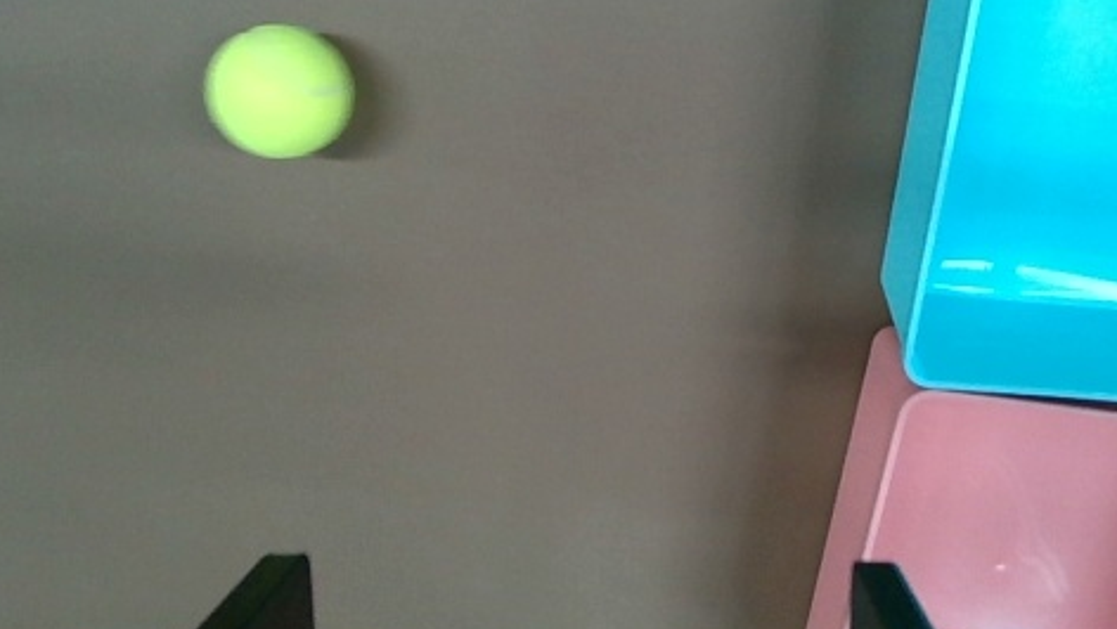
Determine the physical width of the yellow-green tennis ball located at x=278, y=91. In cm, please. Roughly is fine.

Around 7 cm, I'd say.

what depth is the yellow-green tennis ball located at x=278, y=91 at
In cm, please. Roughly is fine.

Close to 45 cm.

